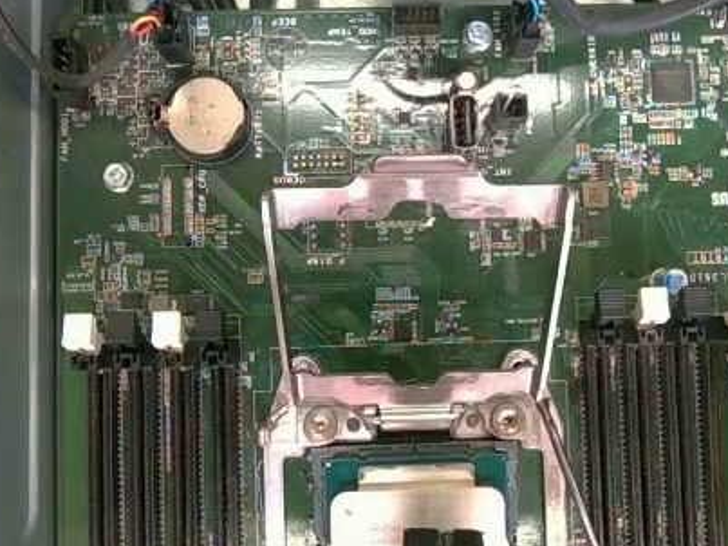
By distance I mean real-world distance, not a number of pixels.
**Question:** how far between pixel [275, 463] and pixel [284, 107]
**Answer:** About 9.2 centimeters, straight-line.

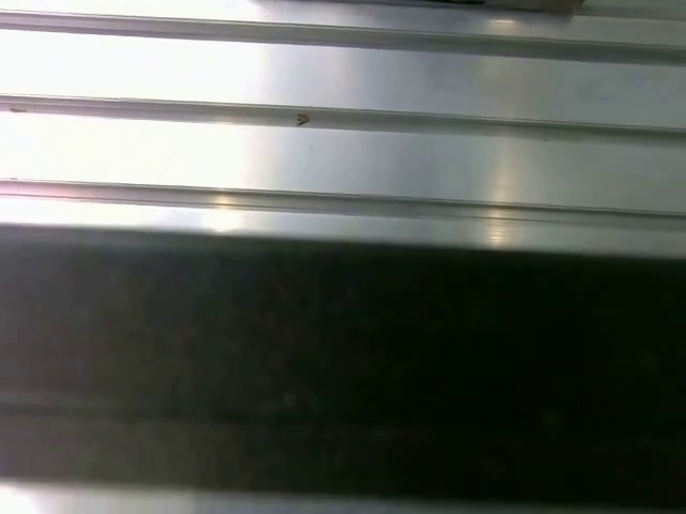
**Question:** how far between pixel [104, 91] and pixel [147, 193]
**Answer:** About 5.2 centimeters, straight-line.

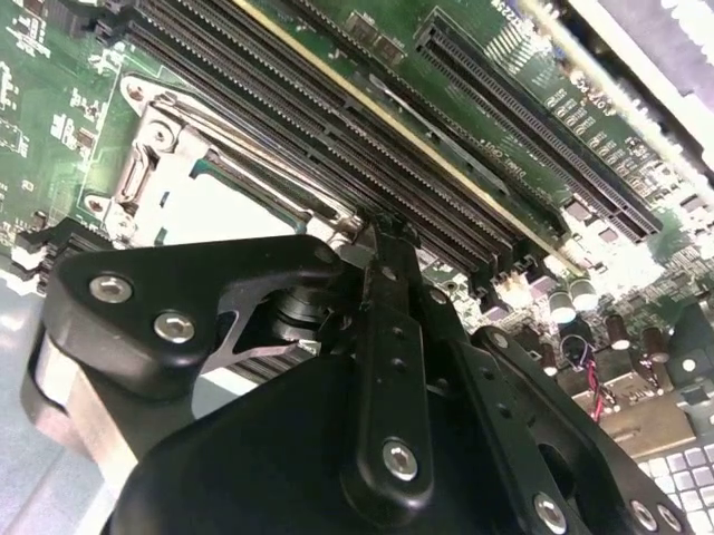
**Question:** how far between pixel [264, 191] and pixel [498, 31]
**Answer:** About 8.4 centimeters, straight-line.

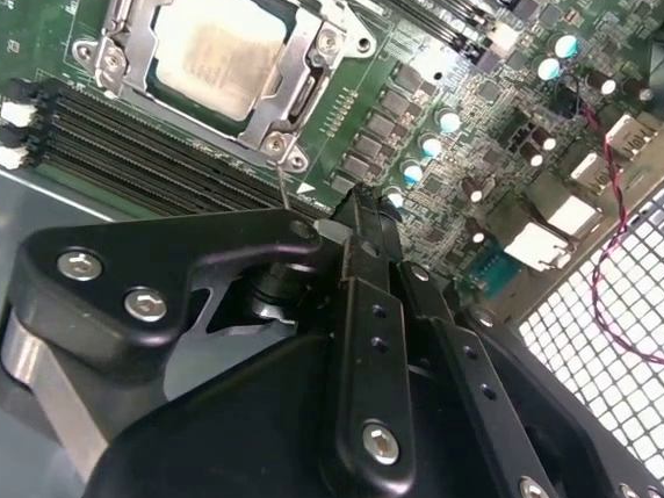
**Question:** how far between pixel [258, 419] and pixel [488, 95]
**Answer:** About 16.6 centimeters, straight-line.

